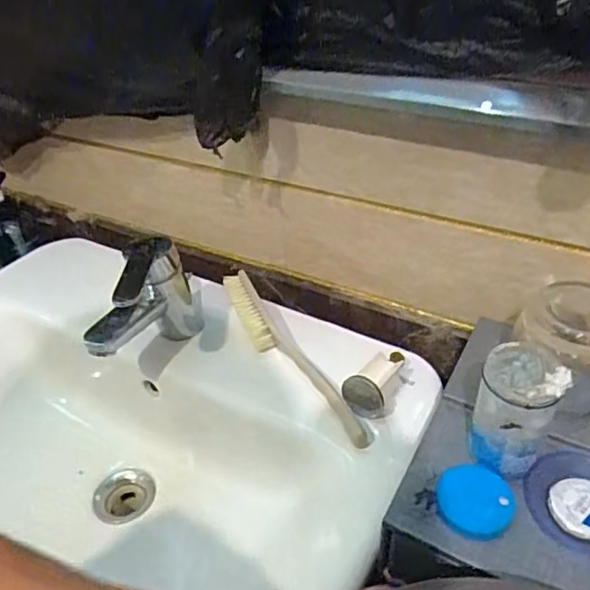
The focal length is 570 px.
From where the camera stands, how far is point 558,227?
1.561 ft

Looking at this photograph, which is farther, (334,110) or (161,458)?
(161,458)

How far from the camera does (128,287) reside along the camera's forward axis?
501 mm

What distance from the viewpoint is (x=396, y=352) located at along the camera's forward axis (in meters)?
0.54

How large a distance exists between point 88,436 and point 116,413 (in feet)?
0.14

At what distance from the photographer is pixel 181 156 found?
25.29 inches

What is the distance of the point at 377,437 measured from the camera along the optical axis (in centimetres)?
48.2

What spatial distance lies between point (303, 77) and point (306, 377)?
0.26 metres

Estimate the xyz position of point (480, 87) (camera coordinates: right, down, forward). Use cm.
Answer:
(13.6, -15.3, 42.1)

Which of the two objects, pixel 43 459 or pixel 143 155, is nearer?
pixel 43 459

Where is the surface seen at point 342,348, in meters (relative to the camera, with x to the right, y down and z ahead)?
(0.048, 0.054, 0.580)

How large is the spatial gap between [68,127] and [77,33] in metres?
0.23

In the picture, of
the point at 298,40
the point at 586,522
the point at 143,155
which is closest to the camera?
the point at 586,522

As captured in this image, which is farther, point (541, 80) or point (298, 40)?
point (298, 40)

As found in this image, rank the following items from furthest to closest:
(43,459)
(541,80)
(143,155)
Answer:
(143,155) > (43,459) > (541,80)

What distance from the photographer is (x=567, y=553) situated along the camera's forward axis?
0.35 metres

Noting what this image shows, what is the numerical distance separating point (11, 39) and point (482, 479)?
0.59 m

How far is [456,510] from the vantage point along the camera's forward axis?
0.38 metres

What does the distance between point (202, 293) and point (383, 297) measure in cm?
20.2

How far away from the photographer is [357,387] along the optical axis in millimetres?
491

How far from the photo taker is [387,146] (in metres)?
0.50

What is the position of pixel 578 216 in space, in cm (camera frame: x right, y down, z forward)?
(22.8, -6.3, 46.2)

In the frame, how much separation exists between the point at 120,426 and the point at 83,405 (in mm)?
49
